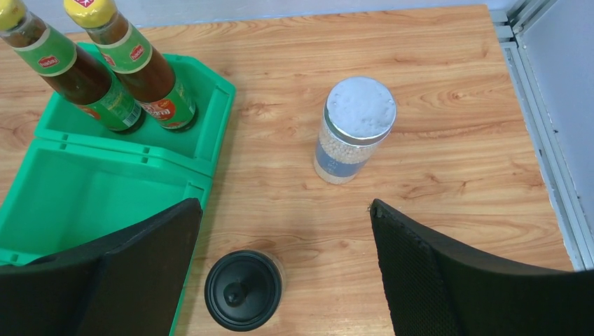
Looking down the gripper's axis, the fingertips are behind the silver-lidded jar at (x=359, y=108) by 10.9cm.
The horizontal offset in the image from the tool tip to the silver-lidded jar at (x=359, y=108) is 5.8cm to the right.
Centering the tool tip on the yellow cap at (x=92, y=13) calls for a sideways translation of 14.2cm to the left.
